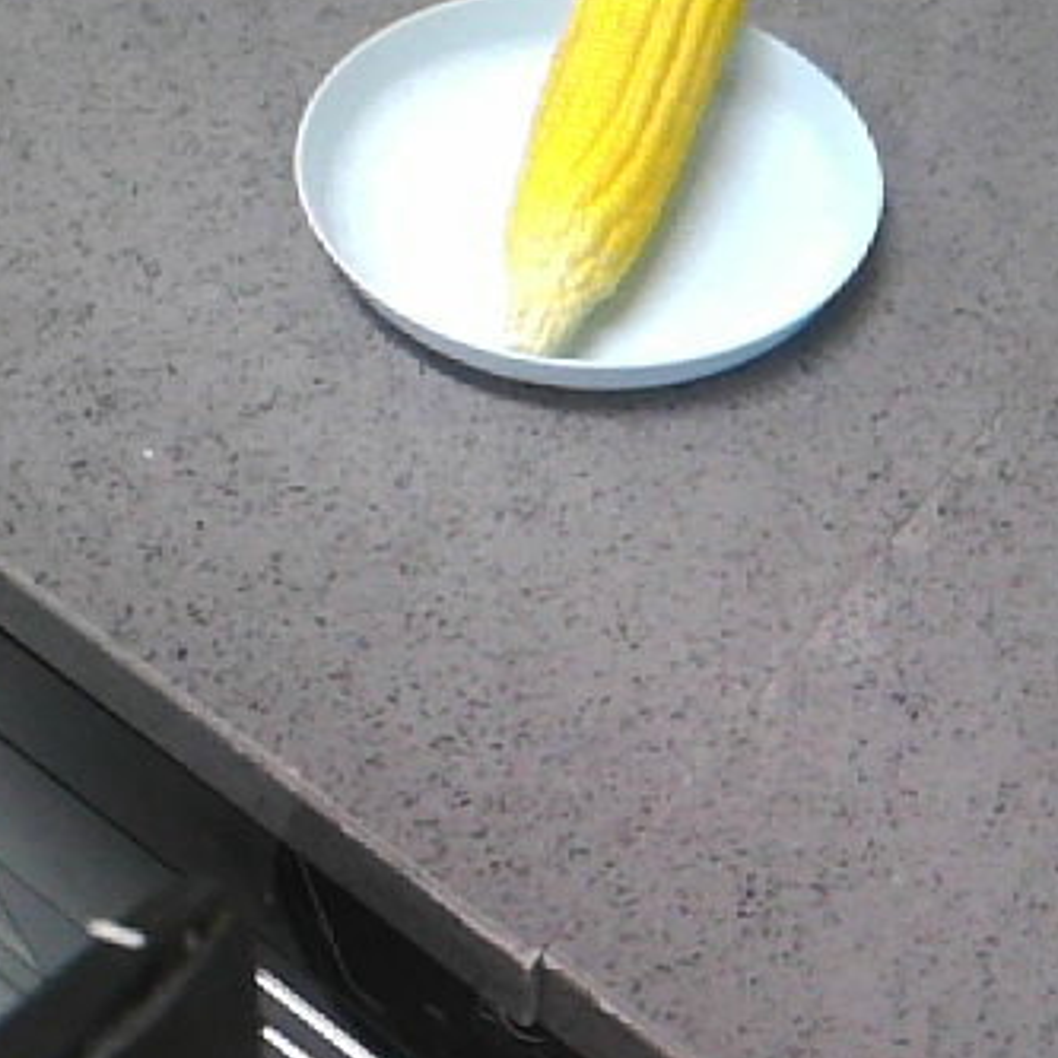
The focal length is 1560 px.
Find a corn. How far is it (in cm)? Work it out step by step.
Position in the image: (652, 23)
Opposite edges: (541, 96), (689, 153)
Apparent span = √((689 - 541)² + (153 - 96)²) = 159 px
Physical span ≈ 4.8 cm
Distance = focal length · physical span / apparent span = 1560 · 4.8 / 159 = 47.1 cm
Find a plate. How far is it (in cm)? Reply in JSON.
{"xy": [411, 135], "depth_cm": 51.5}
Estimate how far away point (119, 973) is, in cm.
9.6
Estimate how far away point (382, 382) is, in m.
0.455
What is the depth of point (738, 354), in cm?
45.2
